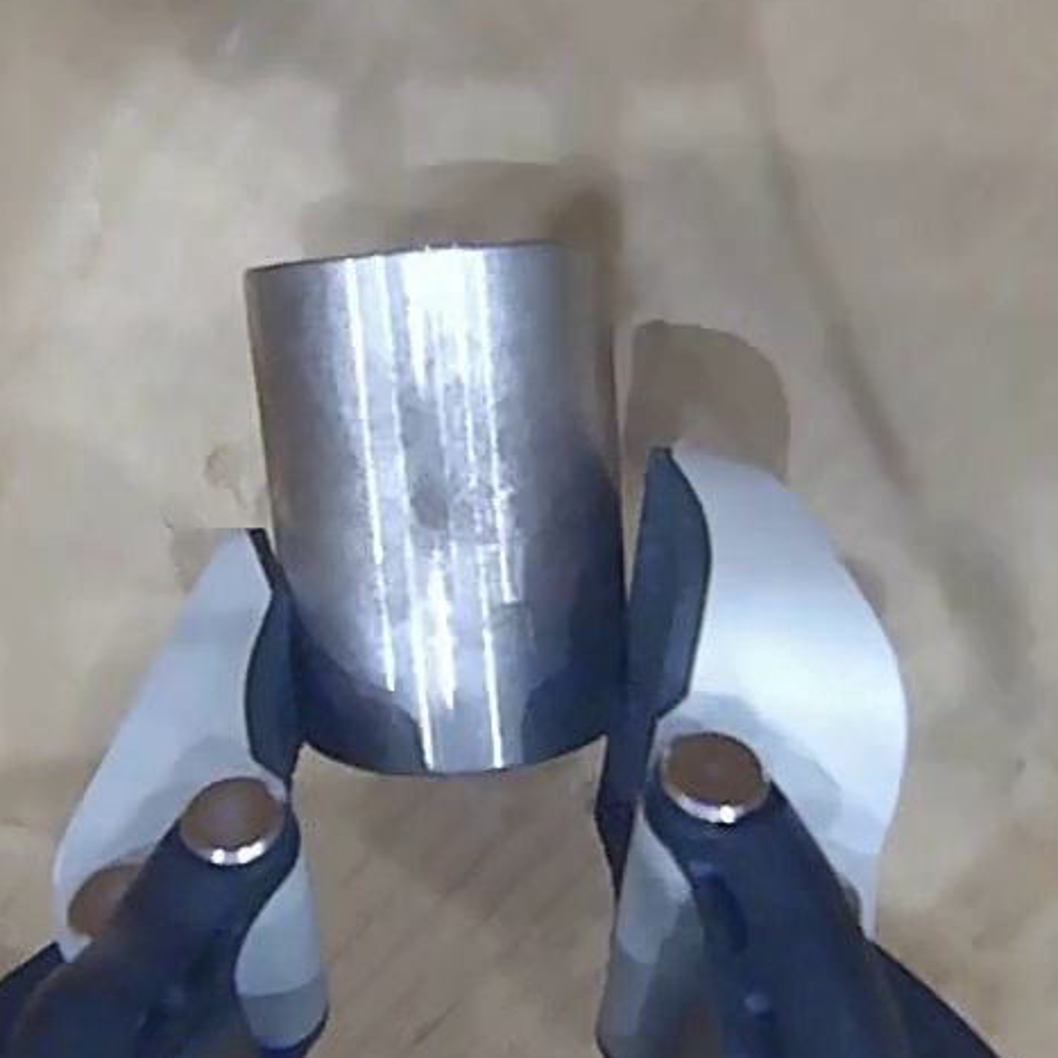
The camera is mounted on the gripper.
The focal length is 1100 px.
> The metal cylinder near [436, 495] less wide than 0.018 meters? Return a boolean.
False
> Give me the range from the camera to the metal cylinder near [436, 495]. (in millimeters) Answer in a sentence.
Relative to the camera, the metal cylinder near [436, 495] sits at a depth of 100 millimeters.
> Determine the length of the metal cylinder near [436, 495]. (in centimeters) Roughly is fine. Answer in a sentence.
At full length, the metal cylinder near [436, 495] measures close to 5 centimeters.
